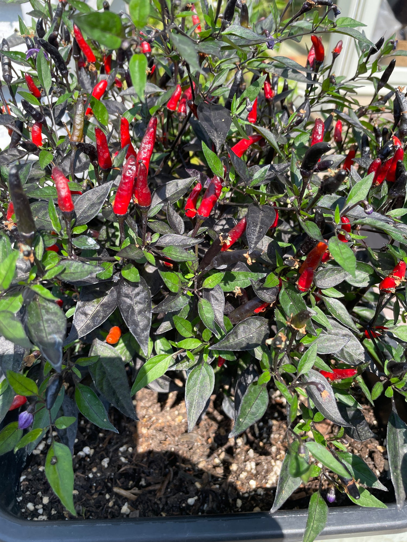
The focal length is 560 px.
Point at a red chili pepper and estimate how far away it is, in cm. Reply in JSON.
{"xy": [125, 186], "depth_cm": 37.7}
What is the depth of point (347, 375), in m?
0.472
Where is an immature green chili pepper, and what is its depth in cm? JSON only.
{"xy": [21, 206], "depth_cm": 32.2}
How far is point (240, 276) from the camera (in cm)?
44.1
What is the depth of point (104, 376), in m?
0.458
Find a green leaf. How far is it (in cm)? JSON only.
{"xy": [60, 473], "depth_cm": 34.6}
